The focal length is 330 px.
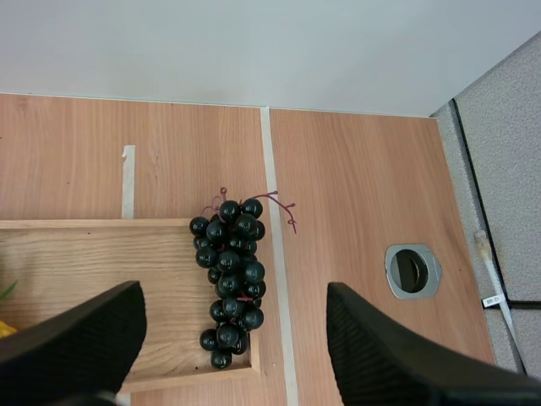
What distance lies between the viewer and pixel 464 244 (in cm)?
44.5

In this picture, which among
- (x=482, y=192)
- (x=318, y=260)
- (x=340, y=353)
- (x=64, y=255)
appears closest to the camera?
(x=340, y=353)

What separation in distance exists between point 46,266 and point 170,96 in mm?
227

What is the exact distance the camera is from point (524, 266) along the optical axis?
0.374 m

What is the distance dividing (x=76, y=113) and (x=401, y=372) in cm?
41.7

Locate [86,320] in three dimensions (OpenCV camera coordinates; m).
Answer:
(-0.047, 0.029, 0.082)

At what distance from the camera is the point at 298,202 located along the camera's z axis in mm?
404

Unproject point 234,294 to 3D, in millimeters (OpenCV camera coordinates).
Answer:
(-35, 81, 301)

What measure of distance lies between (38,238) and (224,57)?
10.17 inches

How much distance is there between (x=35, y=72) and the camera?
33.0cm

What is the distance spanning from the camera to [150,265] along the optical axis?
1.105 ft

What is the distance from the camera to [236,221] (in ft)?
0.988

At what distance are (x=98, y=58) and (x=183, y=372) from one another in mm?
319

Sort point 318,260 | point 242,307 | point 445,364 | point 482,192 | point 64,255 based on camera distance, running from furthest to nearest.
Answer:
point 482,192 → point 318,260 → point 64,255 → point 242,307 → point 445,364

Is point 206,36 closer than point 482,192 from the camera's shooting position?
Yes

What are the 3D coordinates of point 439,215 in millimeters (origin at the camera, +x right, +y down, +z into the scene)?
(230, 12, 448)

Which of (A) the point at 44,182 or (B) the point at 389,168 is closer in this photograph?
(A) the point at 44,182

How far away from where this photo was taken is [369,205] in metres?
0.427

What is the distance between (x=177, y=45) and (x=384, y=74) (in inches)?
9.29

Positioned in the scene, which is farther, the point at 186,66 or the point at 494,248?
the point at 494,248

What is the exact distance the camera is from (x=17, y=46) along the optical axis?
0.295m

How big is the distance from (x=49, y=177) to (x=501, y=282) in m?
0.539

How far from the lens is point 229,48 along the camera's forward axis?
323 mm
